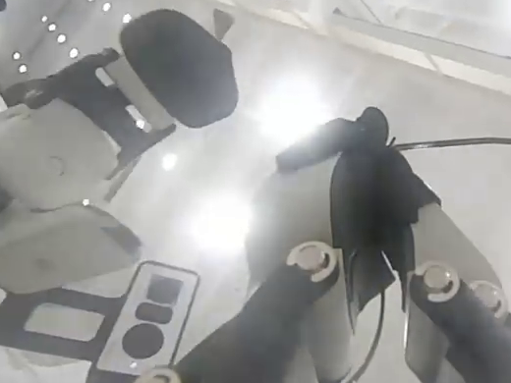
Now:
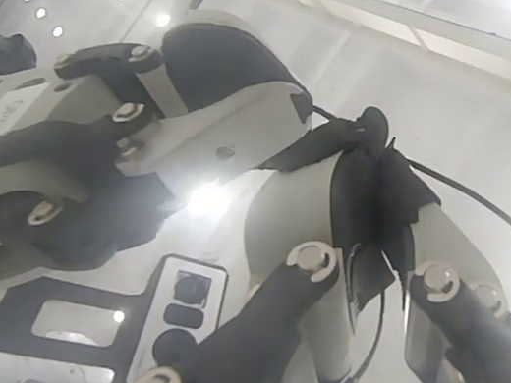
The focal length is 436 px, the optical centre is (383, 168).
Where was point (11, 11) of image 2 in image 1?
[46, 52]
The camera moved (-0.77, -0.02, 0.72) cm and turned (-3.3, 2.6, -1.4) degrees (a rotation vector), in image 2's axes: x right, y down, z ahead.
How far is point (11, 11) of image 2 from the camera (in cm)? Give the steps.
In image 1: (46, 52)
Lens distortion: small
With the camera's turn undone = (46, 52) rotated by (3.3, -2.6, 1.4) degrees = (10, 11)
Parallax in x = 10 - 11 = -1 px, too small to triangulate
Depth ≈ 635.8 cm
